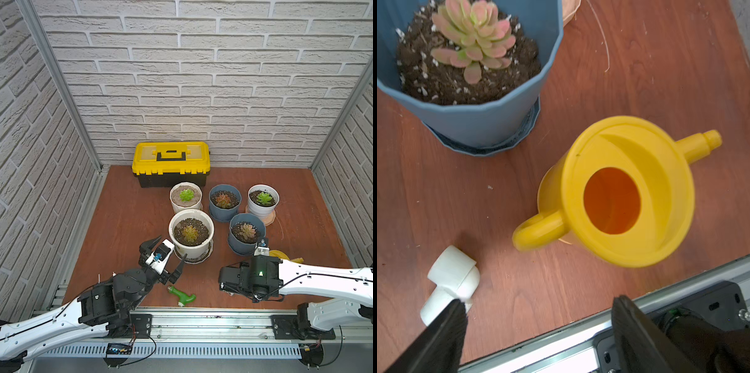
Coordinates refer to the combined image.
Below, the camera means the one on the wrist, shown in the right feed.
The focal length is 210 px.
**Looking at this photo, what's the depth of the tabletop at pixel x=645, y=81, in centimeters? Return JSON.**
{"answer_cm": 33.1}

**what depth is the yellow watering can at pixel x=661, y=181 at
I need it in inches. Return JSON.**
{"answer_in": 5.9}

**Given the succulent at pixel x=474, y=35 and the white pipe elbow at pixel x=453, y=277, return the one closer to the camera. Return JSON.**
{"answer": "succulent"}

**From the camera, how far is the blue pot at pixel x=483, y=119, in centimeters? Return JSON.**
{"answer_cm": 13.8}

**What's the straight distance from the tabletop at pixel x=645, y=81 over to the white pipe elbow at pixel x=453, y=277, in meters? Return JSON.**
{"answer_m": 0.353}

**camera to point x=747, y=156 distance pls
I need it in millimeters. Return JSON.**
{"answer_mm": 353}

